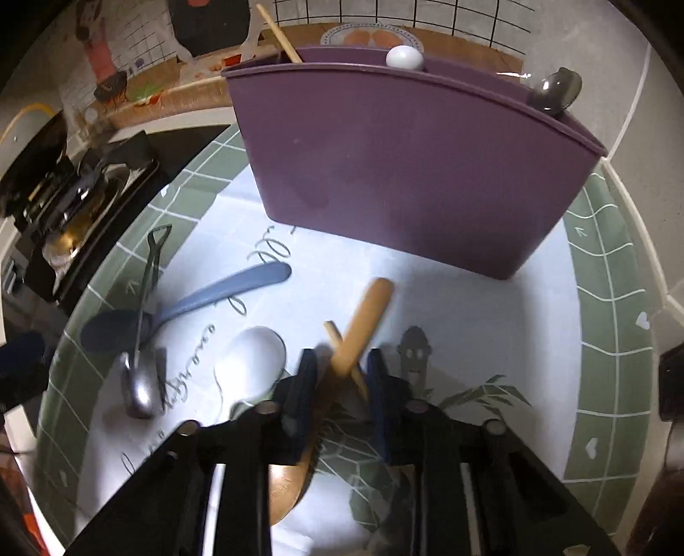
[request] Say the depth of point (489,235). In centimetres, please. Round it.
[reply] 12 centimetres from the camera.
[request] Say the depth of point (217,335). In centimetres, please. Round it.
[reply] 14 centimetres from the camera.
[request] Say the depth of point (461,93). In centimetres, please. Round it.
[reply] 7 centimetres from the camera.
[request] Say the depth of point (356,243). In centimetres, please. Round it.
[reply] 16 centimetres from the camera.
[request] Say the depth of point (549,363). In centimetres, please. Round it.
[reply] 12 centimetres from the camera.
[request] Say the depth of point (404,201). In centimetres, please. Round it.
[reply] 13 centimetres from the camera.
